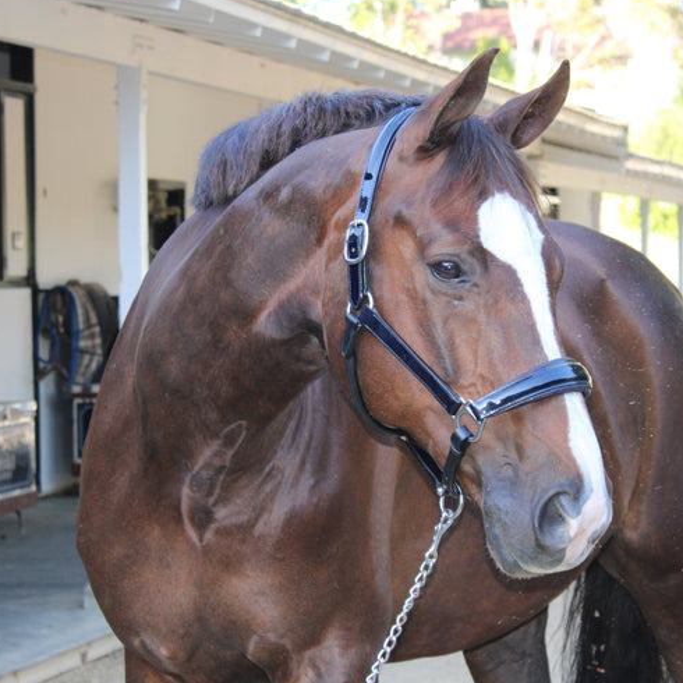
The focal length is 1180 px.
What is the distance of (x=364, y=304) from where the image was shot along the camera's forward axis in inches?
75.4

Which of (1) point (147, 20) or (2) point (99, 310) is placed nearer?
(1) point (147, 20)

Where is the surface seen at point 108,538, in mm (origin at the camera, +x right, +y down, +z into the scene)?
(-489, 413, 2474)

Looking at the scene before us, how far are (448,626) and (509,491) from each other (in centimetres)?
110

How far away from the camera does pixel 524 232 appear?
1.84 meters

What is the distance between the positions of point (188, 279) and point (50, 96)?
6496 mm

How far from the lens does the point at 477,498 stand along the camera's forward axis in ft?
6.16

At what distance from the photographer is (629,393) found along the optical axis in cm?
316

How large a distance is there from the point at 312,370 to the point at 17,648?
3249mm

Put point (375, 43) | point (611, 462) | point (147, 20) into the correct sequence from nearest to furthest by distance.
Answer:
point (611, 462) < point (147, 20) < point (375, 43)

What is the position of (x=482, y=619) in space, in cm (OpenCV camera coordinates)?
(34, 67, 287)

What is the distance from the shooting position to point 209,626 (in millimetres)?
2315

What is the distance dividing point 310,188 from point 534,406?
0.60 metres

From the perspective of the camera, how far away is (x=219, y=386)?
7.24 ft

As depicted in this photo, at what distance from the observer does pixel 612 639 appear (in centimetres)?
364

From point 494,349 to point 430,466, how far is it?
0.36 metres

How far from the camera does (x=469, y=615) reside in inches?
111

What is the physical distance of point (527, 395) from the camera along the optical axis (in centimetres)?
175

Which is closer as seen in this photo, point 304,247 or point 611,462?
point 304,247

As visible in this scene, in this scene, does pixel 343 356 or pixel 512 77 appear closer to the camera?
pixel 343 356

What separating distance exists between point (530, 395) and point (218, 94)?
28.6 feet

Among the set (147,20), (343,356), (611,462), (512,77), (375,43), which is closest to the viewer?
(343,356)

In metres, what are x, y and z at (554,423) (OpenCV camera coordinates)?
(0.31, 0.12, 1.76)
